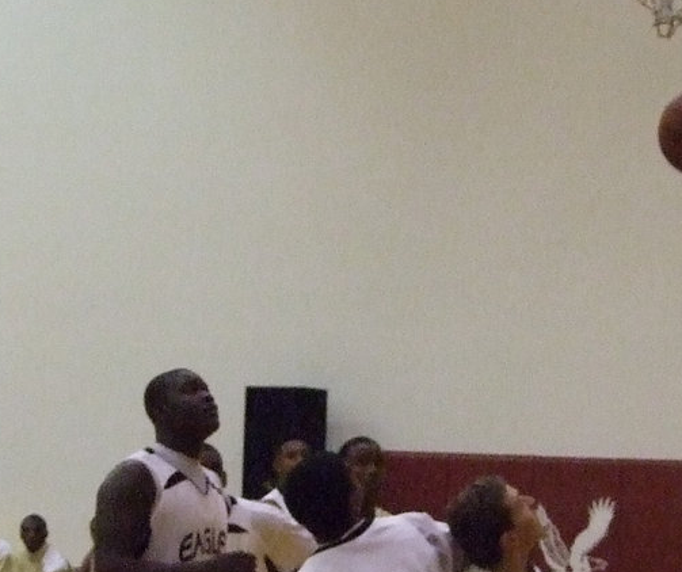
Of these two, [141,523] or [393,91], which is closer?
[141,523]

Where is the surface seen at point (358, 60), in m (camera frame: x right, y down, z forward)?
(0.13, -1.63, 16.72)

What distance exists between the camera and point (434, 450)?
16.2 m

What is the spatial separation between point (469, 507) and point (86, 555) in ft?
37.2

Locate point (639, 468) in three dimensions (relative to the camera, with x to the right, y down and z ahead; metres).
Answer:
(2.03, 1.24, 15.50)

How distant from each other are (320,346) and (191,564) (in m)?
10.2

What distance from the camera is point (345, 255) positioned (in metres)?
16.7

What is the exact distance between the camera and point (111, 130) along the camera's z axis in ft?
58.1

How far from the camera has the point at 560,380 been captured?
15.8 metres

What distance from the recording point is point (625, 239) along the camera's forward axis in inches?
617

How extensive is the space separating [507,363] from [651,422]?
113 cm

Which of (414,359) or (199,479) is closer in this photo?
(199,479)

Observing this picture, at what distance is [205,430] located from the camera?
6887 millimetres

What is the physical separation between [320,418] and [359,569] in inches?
400

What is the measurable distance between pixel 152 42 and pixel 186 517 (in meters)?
11.1

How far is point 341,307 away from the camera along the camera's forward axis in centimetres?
1661

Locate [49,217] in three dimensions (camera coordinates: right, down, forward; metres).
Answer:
(-2.25, -0.52, 17.94)

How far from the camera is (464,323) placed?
53.1 ft

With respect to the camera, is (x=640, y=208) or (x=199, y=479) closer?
(x=199, y=479)

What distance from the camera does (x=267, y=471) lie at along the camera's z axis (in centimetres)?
1625

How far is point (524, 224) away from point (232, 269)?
7.76ft
